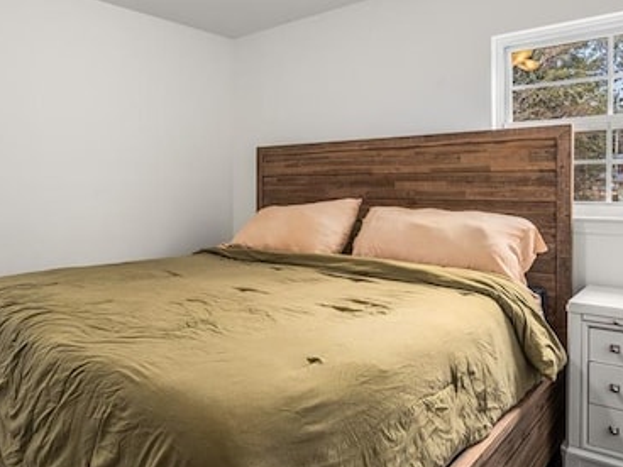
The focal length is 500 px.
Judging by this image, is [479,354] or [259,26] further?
[259,26]

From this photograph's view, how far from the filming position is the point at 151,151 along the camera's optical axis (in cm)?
333

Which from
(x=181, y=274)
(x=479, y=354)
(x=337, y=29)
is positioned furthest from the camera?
(x=337, y=29)

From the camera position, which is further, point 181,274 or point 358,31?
point 358,31

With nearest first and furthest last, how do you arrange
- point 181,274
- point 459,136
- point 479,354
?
point 479,354 → point 181,274 → point 459,136

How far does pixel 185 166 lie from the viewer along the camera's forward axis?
3.58 metres

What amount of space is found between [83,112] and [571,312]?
2758 mm

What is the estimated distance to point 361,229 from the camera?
9.02ft

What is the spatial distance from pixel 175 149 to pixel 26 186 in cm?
109

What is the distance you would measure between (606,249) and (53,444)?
2392mm

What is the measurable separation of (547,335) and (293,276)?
1.01m

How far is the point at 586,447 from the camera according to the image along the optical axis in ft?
7.09

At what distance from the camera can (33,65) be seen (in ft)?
8.71

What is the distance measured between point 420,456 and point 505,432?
56cm

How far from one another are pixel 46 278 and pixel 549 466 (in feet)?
7.44

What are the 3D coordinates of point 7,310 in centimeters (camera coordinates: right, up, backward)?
(-98, -25, -155)

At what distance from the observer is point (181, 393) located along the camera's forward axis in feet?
3.23

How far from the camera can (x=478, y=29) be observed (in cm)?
274

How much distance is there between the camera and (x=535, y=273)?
8.34 feet

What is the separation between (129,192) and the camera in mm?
3209

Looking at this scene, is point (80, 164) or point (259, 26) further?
point (259, 26)

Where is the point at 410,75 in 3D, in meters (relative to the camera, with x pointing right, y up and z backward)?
(0.58, 0.95, -3.00)

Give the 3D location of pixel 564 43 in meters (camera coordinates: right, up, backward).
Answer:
(1.27, 0.98, -2.64)
